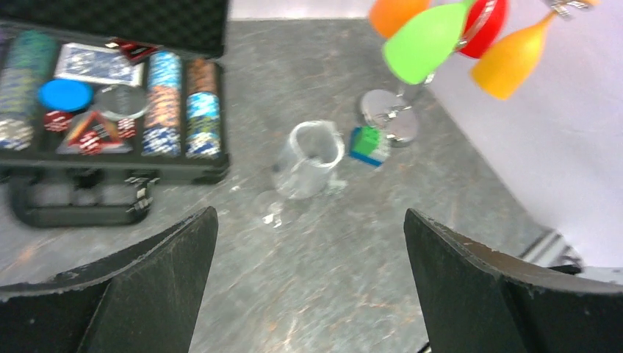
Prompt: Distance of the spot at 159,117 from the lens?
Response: 41.1 cm.

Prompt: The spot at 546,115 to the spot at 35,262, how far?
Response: 88.9 cm.

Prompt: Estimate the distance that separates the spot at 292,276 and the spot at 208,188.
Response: 17.4 cm.

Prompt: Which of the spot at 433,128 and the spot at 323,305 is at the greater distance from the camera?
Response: The spot at 433,128.

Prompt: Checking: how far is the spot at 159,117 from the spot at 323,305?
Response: 33.4 cm.

